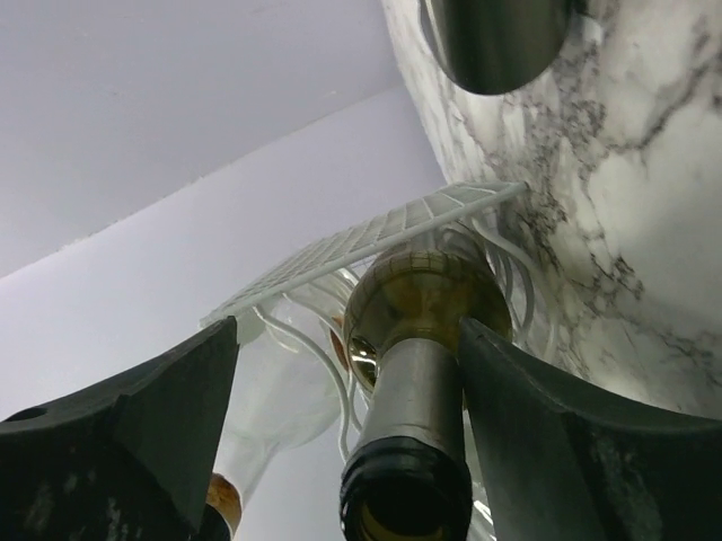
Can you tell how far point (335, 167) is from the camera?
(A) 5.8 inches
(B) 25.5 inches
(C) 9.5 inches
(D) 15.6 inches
B
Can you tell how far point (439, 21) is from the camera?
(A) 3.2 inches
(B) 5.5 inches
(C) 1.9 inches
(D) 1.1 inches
A
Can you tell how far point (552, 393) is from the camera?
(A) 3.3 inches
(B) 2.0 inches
A
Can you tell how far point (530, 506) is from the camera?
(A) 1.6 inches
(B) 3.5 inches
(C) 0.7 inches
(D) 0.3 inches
B
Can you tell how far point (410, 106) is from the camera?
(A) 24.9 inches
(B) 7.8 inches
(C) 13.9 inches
A
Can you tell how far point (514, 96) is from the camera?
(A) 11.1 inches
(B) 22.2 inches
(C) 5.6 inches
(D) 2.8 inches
C
